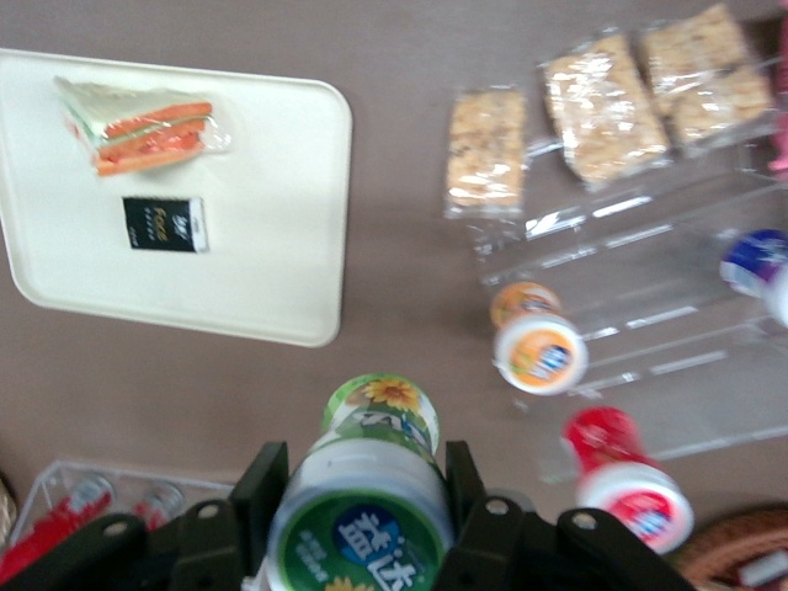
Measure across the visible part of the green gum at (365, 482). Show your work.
Actual size ≈ 4.3 cm
Endpoints: (289, 482), (443, 482)
Size in pixels = 443 - 289 = 154 px
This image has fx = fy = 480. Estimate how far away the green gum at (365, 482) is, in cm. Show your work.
Distance = focal length × actual size / size in pixels = 480 × 4.3 / 154 = 13.4 cm
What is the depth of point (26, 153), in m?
0.489
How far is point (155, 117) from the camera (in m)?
0.407
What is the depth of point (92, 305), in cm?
54.3
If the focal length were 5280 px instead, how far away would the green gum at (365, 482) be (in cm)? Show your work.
Distance = focal length × actual size / size in pixels = 5280 × 4.3 / 154 = 147.4 cm
